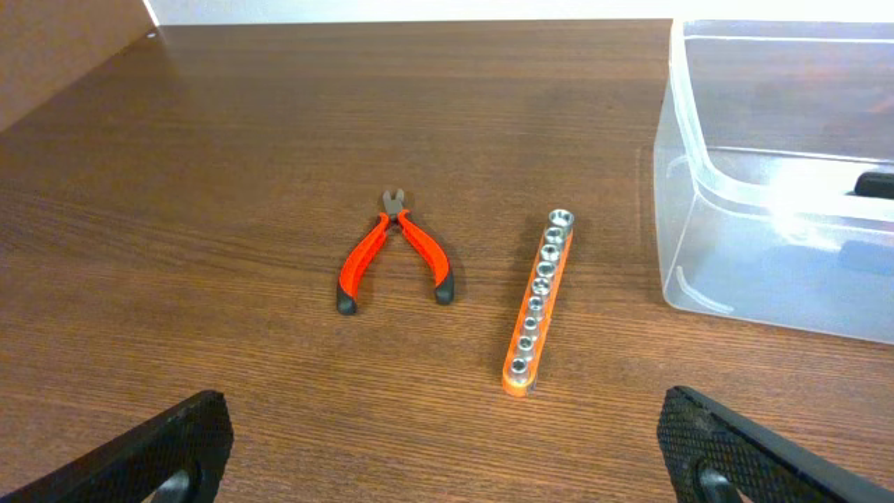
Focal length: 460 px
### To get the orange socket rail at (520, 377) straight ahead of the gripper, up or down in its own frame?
It's down.

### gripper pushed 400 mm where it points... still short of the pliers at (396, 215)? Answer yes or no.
no

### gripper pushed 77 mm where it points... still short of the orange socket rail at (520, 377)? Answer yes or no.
yes

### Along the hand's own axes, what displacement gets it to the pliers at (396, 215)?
It's 37 mm to the left, 45 mm down and 229 mm forward in the gripper's frame.

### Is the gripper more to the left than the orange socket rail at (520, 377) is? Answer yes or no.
yes

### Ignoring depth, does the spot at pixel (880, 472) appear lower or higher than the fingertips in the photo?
The spot at pixel (880, 472) is lower in the photo.

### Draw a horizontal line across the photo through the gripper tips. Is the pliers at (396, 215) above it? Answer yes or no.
Yes.

